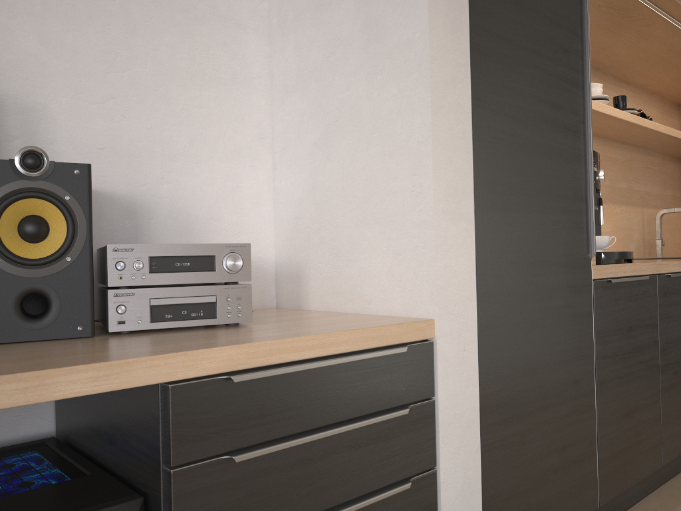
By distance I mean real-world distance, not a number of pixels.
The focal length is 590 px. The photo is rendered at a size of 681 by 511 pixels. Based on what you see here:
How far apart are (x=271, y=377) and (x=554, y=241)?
996 millimetres

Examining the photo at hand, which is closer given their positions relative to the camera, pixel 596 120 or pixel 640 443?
pixel 640 443

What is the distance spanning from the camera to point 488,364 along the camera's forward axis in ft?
4.66

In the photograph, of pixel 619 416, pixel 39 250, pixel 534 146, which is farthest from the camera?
pixel 619 416

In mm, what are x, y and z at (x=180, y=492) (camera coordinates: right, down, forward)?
(-241, 357, 887)

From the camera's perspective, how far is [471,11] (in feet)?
4.62

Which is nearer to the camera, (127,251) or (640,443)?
(127,251)

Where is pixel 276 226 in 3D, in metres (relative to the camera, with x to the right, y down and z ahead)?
(-0.19, -0.08, 1.73)

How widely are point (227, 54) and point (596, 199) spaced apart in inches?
54.3

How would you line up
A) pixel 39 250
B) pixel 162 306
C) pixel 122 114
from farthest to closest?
pixel 122 114
pixel 162 306
pixel 39 250

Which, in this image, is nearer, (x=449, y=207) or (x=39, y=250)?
(x=39, y=250)

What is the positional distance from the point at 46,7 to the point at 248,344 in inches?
37.3

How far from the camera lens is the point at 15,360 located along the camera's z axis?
0.86 meters

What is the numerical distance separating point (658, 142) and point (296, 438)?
124 inches

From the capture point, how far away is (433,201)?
1.29 metres

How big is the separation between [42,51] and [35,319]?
64 cm

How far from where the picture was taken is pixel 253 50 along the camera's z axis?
1.71m

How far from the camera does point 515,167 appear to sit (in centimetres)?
152

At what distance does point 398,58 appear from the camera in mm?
1363

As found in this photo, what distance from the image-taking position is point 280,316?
1.45m

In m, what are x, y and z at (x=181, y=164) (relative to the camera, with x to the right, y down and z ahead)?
(-0.42, -0.24, 1.55)

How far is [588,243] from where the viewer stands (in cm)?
178

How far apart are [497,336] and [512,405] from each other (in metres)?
0.19
